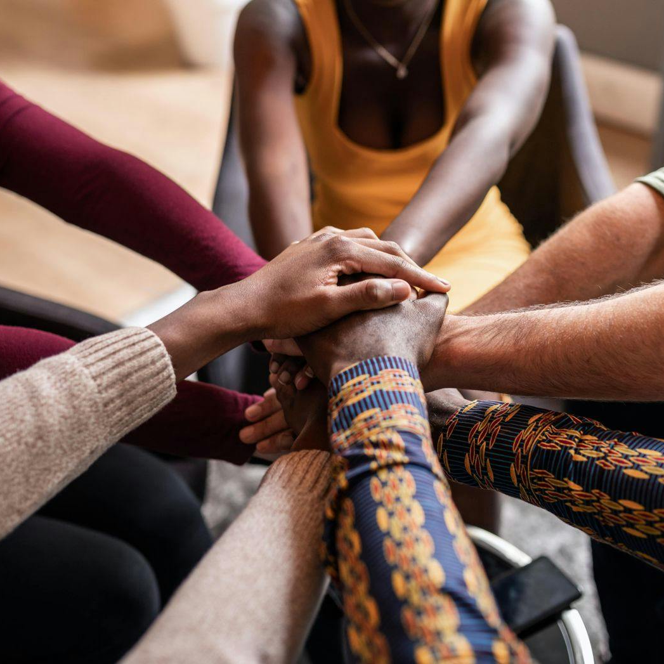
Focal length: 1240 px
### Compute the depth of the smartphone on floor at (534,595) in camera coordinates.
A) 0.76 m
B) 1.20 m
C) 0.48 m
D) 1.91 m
B)

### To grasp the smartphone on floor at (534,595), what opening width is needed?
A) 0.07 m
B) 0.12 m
A)

